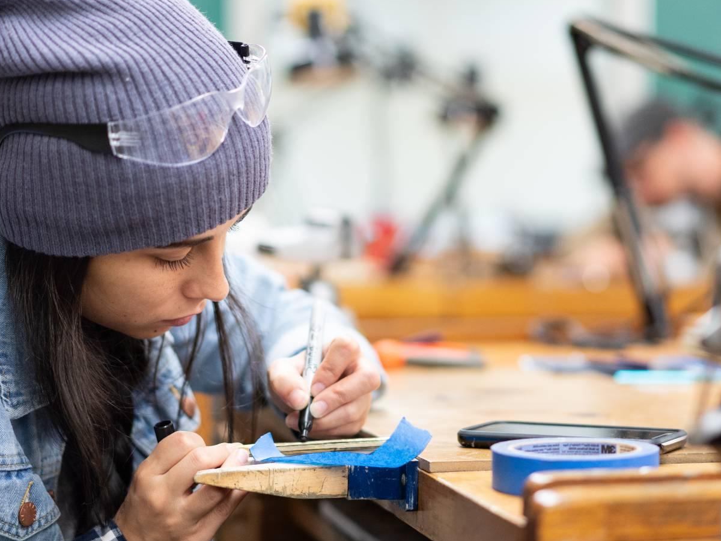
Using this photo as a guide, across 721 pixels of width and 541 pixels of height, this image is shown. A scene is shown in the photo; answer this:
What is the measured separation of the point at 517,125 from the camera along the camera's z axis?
5708 millimetres

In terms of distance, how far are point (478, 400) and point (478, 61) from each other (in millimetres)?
4468

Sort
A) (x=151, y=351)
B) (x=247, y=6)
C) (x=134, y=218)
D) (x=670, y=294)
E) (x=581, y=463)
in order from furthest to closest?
1. (x=247, y=6)
2. (x=670, y=294)
3. (x=151, y=351)
4. (x=134, y=218)
5. (x=581, y=463)

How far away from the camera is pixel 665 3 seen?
5648 millimetres

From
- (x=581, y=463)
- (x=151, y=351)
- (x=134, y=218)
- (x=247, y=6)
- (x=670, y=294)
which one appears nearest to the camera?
(x=581, y=463)

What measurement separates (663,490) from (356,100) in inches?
195

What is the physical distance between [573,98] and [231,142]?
4.98 metres

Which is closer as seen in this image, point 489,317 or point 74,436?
point 74,436

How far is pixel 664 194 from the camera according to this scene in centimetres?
354

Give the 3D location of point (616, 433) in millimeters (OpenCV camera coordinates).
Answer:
(209, 133, 937)

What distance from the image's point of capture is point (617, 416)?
113cm

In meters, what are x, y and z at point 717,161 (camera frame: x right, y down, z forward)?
(1.09, -0.33, 3.52)

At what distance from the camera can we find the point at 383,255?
12.7ft

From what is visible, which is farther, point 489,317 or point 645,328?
point 489,317

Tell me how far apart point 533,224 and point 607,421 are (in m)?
3.87

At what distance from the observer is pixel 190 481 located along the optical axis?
2.99 ft

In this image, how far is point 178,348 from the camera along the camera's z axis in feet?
4.02

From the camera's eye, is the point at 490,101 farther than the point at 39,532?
Yes

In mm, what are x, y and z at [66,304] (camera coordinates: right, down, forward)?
(-245, 28, 978)

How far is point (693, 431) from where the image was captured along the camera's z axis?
64cm

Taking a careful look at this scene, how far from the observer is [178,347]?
4.02 ft

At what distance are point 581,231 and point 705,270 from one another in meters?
1.44

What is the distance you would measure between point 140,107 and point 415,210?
4773 millimetres
